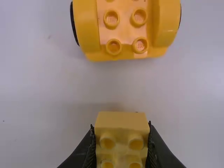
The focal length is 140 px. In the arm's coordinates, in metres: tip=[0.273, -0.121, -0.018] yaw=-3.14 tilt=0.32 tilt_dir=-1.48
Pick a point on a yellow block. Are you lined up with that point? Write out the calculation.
Yellow block: pixel (122, 120)
Going straight down, the gripper lands at: (115, 135)
Offset right in the image ≈ 0.005 m
Offset up in the image ≈ 0.013 m
Image right, in the arm's axes = (cos(yaw), sin(yaw)) = (cos(-3.14), sin(-3.14)) = (-1.000, -0.002)
Image up, in the arm's axes = (-sin(yaw), cos(yaw)) = (0.002, -1.000)
Move = offset right · image right + offset up · image up = 0.005 · (-1.000, -0.002) + 0.013 · (0.002, -1.000) = (-0.005, -0.013) m
Target = tip + move = (0.273, -0.121) + (-0.005, -0.013) = (0.268, -0.134) m
Length of the move = √((-0.005)² + (-0.013)²) = 0.014 m
Lined up (within 0.02 m)? 0.014 < 0.02, so yes
